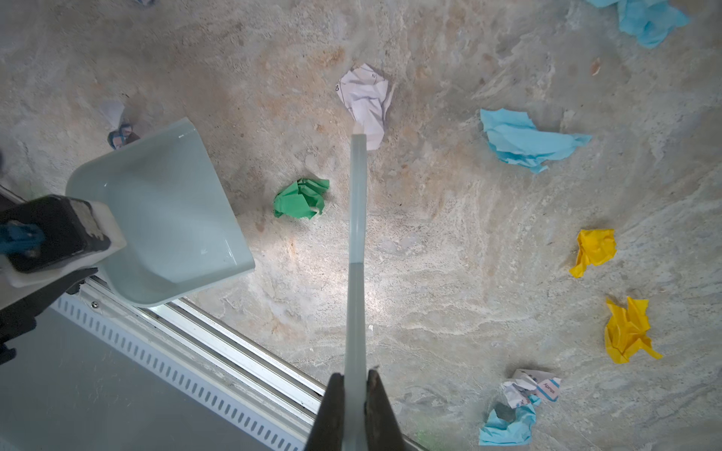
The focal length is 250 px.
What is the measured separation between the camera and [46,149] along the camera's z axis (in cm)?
32.1

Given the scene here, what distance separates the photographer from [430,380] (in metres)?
0.300

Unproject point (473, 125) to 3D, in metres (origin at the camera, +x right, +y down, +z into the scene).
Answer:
(0.117, -0.103, 0.235)

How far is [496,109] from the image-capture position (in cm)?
22.9

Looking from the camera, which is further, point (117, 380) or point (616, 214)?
point (117, 380)

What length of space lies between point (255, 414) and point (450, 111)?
0.419 meters

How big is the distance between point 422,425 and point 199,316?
12.40 inches

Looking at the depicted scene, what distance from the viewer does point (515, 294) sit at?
0.262m

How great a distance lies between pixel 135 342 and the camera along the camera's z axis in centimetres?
36.0

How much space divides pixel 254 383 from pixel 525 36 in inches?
18.02

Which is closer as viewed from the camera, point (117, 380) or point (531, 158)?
point (531, 158)

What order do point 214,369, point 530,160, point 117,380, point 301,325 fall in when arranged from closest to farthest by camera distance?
point 530,160, point 301,325, point 214,369, point 117,380

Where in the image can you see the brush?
(357,218)

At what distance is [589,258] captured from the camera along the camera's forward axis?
0.752ft

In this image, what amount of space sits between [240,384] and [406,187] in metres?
0.321

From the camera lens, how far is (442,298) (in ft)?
0.906

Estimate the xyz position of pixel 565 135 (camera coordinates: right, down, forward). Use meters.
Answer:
(0.179, -0.083, 0.208)

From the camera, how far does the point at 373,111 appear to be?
0.230m
